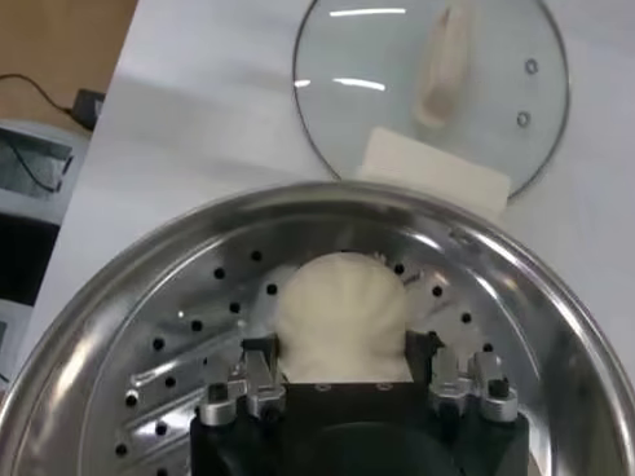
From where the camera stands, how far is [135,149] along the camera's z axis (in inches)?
16.40

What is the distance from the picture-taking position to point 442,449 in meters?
0.126

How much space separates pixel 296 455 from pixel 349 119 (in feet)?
1.141

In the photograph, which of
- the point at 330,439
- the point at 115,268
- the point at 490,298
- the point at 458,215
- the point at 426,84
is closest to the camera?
the point at 330,439

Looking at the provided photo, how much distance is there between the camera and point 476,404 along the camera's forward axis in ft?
0.496

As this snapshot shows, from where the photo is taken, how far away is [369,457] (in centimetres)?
12.1

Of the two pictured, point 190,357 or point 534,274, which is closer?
point 534,274

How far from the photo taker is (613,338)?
1.336 feet

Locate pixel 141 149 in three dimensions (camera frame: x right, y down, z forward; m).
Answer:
(-0.171, -0.086, 0.417)

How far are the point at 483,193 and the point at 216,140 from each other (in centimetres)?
28.3

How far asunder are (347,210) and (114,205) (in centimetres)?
27.1

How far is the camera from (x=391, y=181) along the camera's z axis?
0.698ft

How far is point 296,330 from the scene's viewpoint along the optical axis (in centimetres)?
22.5

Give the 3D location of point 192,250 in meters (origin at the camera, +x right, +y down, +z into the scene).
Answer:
(-0.073, 0.007, 0.249)

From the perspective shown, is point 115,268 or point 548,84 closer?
point 115,268

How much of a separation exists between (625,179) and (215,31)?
440 mm

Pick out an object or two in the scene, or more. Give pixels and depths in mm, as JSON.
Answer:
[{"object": "baozi", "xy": [340, 314], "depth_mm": 223}]

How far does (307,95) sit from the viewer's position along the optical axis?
42.3 centimetres
